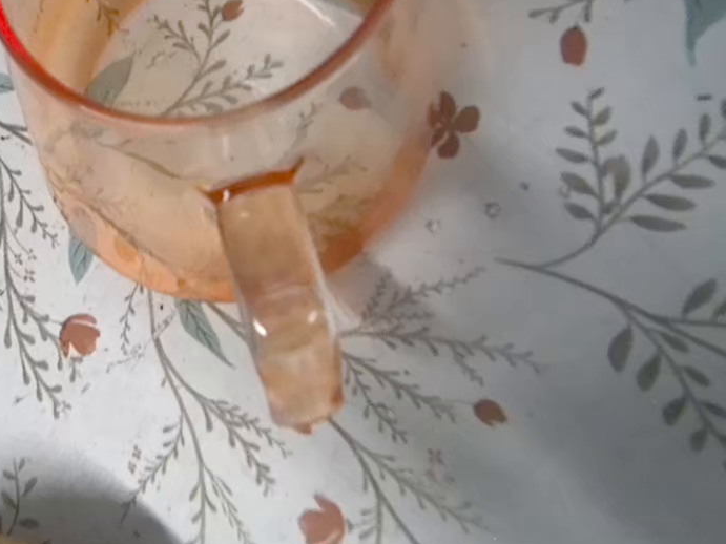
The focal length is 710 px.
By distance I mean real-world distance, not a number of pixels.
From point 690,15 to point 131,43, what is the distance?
0.143m

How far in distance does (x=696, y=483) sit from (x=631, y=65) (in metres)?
0.094

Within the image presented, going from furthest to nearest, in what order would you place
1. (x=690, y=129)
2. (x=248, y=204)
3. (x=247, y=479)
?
(x=690, y=129) > (x=247, y=479) > (x=248, y=204)

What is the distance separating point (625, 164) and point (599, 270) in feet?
0.085

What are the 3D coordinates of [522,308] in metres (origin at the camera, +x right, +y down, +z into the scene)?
(0.035, 0.008, 0.195)

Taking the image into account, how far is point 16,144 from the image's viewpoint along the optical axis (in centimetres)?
19.1

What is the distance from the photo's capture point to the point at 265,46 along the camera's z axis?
0.662 feet

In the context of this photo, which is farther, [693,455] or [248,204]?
[693,455]

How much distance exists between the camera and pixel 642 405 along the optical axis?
193 millimetres

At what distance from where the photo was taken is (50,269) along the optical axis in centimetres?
18.5

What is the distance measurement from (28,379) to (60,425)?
0.015 metres

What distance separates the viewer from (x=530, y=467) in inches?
7.43

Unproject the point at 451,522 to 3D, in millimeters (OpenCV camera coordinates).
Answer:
(18, 55, 185)

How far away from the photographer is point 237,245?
12.1 centimetres

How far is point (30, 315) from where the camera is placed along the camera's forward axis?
18.3 centimetres

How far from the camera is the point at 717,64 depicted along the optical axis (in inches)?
8.26

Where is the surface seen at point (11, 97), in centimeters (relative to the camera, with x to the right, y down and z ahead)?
(-10.5, -5.0, 19.4)

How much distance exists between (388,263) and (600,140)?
0.058 meters

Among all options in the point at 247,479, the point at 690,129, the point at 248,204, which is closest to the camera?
the point at 248,204

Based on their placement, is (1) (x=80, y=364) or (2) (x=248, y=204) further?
(1) (x=80, y=364)

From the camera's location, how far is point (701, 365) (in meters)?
0.196

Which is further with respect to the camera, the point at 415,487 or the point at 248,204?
the point at 415,487

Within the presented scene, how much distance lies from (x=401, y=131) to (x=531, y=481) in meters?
0.086
